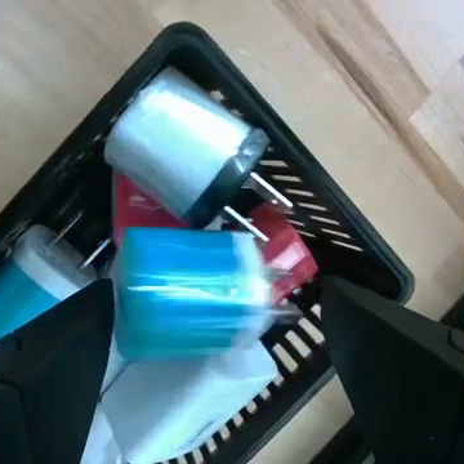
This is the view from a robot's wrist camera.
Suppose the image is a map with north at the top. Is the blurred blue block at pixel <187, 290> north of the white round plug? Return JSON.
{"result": "no"}
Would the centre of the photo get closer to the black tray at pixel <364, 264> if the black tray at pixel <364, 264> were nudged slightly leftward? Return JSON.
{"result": "yes"}
